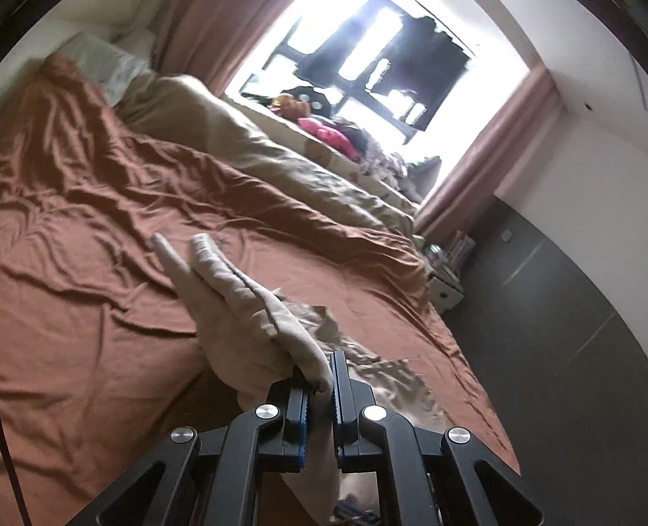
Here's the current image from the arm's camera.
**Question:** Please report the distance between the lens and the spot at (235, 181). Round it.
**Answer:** 75 cm.

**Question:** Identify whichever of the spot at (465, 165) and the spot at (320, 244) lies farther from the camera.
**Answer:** The spot at (465, 165).

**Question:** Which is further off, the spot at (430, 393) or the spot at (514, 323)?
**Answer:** The spot at (514, 323).

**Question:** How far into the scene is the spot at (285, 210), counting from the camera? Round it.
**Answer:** 80 cm.

